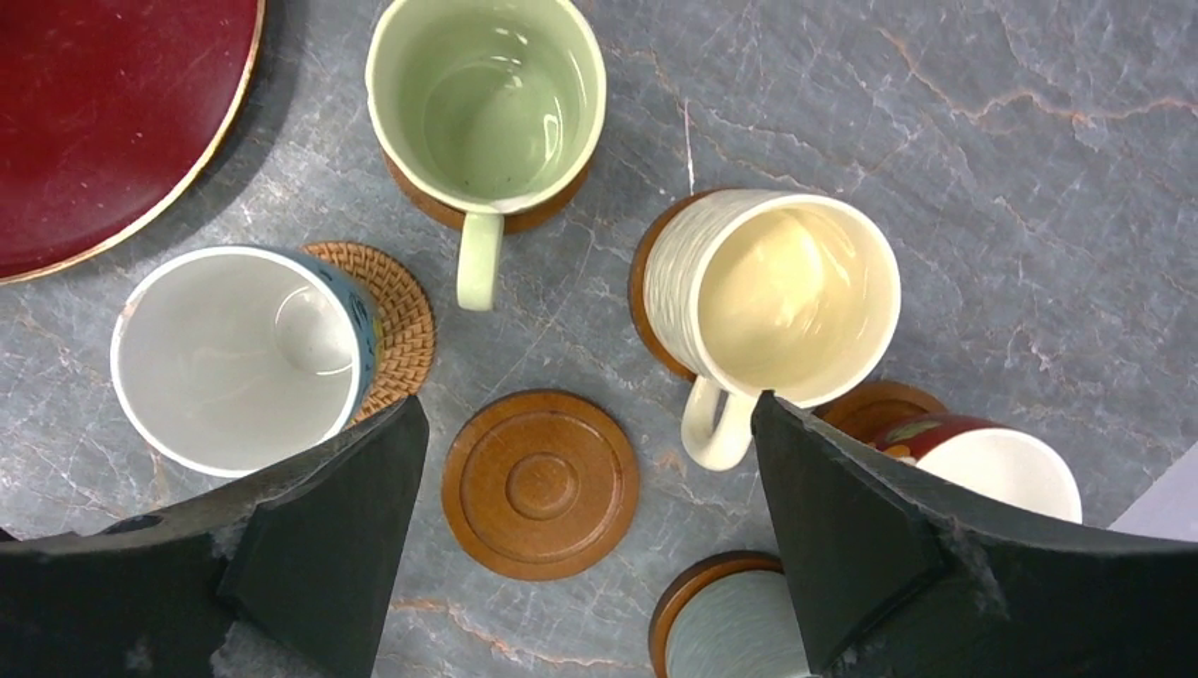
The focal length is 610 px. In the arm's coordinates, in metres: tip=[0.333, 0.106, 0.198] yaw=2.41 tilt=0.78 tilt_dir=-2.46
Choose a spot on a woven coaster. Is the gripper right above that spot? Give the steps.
Woven coaster: pixel (406, 311)
Spot straight below the gripper: (542, 330)
Offset right in the image ~ -0.072 m
Offset up in the image ~ 0.012 m
Image right, in the arm's axes = (cos(yaw), sin(yaw)) = (cos(2.41), sin(2.41)) = (-0.744, 0.668)
Image up, in the arm's axes = (-sin(yaw), cos(yaw)) = (-0.668, -0.744)
Move = offset right * image right + offset up * image up = -0.072 * (-0.744, 0.668) + 0.012 * (-0.668, -0.744) = (0.046, -0.057) m
Goal = tip + move = (0.333, 0.106) + (0.046, -0.057) = (0.379, 0.049) m
Distance to move = sqrt(0.046**2 + (-0.057)**2) = 0.073 m
Lined up (within 0.02 m)? 0.073 >= 0.02, so no
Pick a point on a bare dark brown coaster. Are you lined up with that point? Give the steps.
Bare dark brown coaster: pixel (543, 476)
Spot straight below the gripper: (542, 330)
Offset right in the image ~ -0.001 m
Offset up in the image ~ -0.081 m
Image right, in the arm's axes = (cos(yaw), sin(yaw)) = (cos(2.41), sin(2.41)) = (-0.744, 0.668)
Image up, in the arm's axes = (-sin(yaw), cos(yaw)) = (-0.668, -0.744)
Move = offset right * image right + offset up * image up = -0.001 * (-0.744, 0.668) + (-0.081) * (-0.668, -0.744) = (0.055, 0.060) m
Goal = tip + move = (0.333, 0.106) + (0.055, 0.060) = (0.388, 0.166) m
Distance to move = sqrt(0.055**2 + 0.060**2) = 0.081 m
Lined up (within 0.02 m)? 0.081 >= 0.02, so no
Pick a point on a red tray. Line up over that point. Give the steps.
Red tray: pixel (122, 69)
Spot straight below the gripper: (542, 330)
Offset right in the image ~ -0.197 m
Offset up in the image ~ 0.128 m
Image right, in the arm's axes = (cos(yaw), sin(yaw)) = (cos(2.41), sin(2.41)) = (-0.744, 0.668)
Image up, in the arm's axes = (-sin(yaw), cos(yaw)) = (-0.668, -0.744)
Move = offset right * image right + offset up * image up = -0.197 * (-0.744, 0.668) + 0.128 * (-0.668, -0.744) = (0.061, -0.227) m
Goal = tip + move = (0.333, 0.106) + (0.061, -0.227) = (0.394, -0.121) m
Distance to move = sqrt(0.061**2 + (-0.227)**2) = 0.235 m
Lined up to begin with (within 0.02 m)? 0.235 >= 0.02, so no
